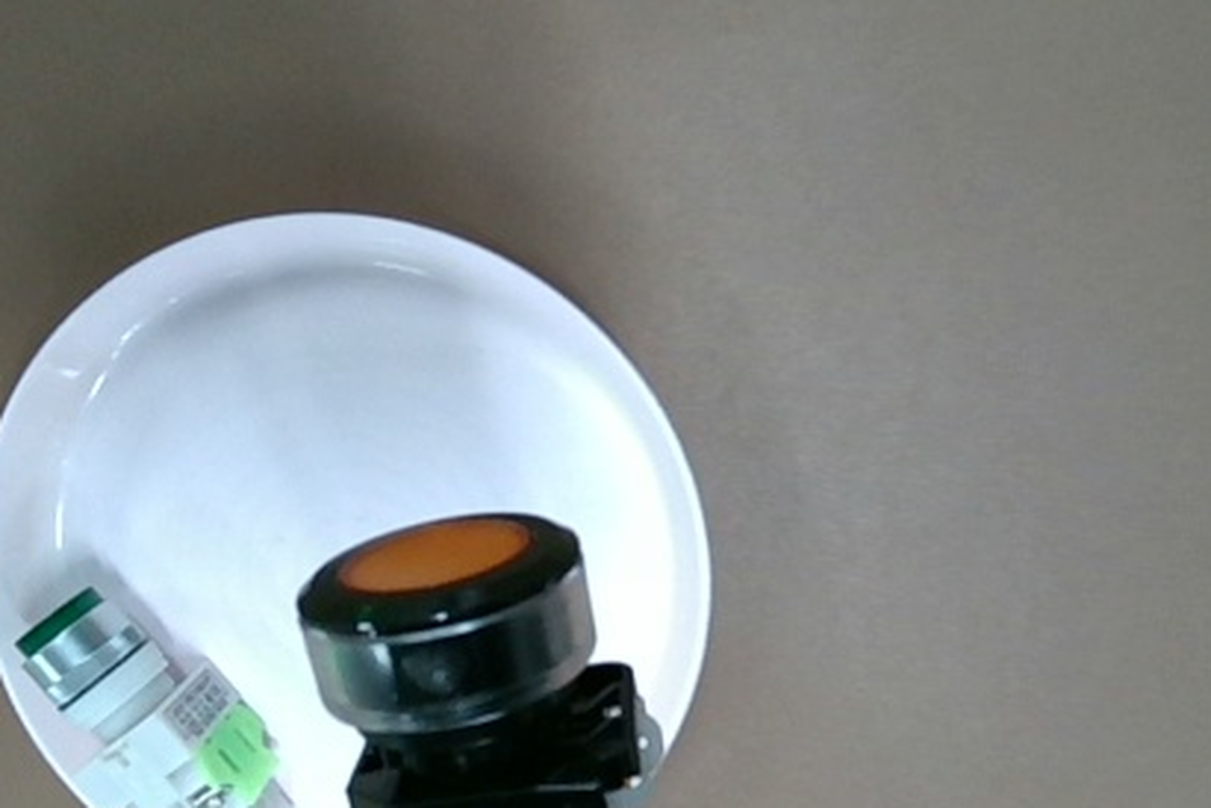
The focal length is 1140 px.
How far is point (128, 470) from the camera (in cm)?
29.6
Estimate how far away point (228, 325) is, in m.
0.286
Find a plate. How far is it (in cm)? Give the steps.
Location: (287, 387)
Edges: (7, 686), (650, 390)
Apparent span = sqrt((650 - 7)^2 + (686 - 390)^2) = 708 px
Actual span ≈ 17.9 cm
Depth = focal length * actual span / apparent span = 1140 * 17.9 / 708 = 28.8 cm
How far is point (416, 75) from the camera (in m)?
0.276
